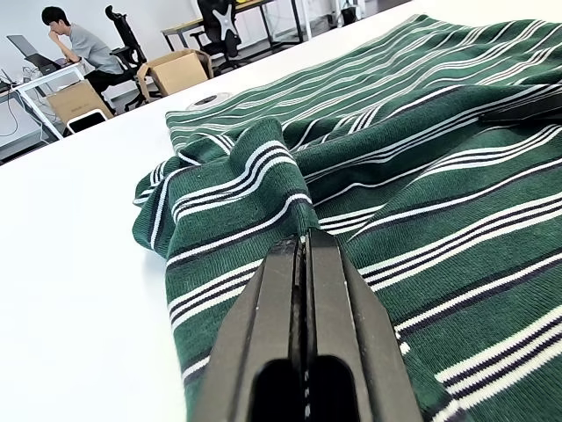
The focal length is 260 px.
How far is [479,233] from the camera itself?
107 mm

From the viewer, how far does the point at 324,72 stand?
0.35m

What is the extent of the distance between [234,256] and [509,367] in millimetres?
98

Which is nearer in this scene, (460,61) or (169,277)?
(169,277)

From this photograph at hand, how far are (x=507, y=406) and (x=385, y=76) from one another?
293mm

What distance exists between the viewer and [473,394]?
0.254 feet

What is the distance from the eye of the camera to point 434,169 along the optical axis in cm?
13.0

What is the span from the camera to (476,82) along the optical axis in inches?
8.06

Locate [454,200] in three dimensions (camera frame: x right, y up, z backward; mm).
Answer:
(71, 11, -117)

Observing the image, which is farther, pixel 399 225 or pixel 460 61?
pixel 460 61

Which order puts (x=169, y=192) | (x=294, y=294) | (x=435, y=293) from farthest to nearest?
1. (x=169, y=192)
2. (x=435, y=293)
3. (x=294, y=294)

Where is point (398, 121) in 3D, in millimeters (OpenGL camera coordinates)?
(58, 57, -147)

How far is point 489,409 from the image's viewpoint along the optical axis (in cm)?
7.4

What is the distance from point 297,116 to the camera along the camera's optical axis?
26.2cm

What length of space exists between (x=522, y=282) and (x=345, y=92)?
24.4 centimetres

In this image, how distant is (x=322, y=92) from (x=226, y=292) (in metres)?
0.27

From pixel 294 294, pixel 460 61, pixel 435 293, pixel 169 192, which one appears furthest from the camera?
pixel 460 61

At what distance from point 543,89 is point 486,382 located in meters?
0.17

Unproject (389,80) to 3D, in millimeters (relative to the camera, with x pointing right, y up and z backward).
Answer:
(96, 144, -265)

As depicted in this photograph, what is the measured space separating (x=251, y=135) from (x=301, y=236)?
0.06 metres

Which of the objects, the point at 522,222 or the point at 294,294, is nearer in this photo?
the point at 294,294

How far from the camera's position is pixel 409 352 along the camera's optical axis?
0.273ft

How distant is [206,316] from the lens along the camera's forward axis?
9.2 cm
